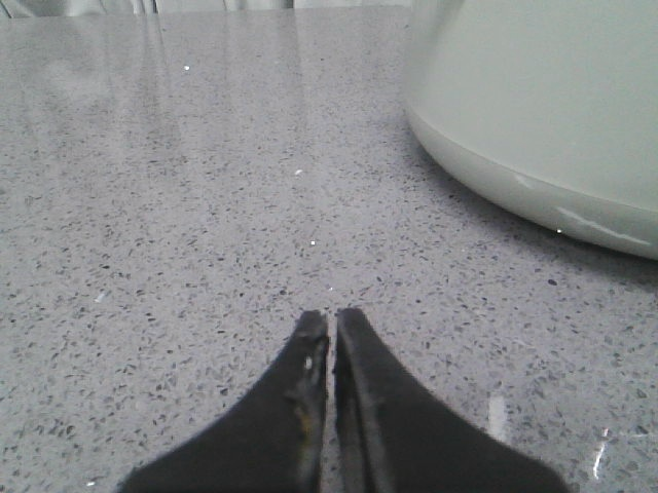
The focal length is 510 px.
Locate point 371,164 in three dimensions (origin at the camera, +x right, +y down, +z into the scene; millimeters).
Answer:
(23, -34, 280)

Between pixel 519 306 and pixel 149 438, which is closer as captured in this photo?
pixel 149 438

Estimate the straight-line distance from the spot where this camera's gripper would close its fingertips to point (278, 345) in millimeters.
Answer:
61

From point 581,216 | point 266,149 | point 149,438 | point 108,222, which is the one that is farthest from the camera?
point 266,149

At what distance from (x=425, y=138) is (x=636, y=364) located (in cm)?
11.7

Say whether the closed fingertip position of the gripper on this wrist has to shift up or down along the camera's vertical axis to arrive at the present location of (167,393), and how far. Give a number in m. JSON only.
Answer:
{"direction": "down", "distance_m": 0.019}

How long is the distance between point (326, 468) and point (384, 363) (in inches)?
2.78

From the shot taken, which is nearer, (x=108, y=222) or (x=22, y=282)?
(x=22, y=282)

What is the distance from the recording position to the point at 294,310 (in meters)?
0.188

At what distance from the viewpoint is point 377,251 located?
8.53 inches

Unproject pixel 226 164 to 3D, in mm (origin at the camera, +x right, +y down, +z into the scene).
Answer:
(-57, -34, 282)

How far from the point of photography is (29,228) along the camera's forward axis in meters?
0.233

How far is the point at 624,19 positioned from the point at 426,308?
0.110m

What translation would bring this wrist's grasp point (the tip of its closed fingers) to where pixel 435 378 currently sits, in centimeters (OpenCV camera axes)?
(3.4, 1.6, 4.6)

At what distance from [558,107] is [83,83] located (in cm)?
35.5

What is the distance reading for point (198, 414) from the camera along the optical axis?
15.3cm

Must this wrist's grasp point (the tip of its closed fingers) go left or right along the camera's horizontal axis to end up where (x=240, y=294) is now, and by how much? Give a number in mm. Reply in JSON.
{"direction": "left", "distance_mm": 34}

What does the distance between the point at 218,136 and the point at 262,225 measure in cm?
10.4

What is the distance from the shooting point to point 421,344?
17.4 cm

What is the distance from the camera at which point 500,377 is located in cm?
16.2

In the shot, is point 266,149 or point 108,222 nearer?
point 108,222

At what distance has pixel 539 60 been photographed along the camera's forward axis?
16.7 centimetres

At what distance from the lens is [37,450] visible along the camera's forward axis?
0.473 feet

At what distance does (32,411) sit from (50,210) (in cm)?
12.0

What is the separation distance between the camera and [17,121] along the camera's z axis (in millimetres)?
333

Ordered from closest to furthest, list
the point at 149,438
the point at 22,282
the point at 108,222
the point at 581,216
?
the point at 149,438 < the point at 581,216 < the point at 22,282 < the point at 108,222

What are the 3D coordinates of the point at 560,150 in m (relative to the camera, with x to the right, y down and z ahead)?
(0.078, -0.025, 0.172)
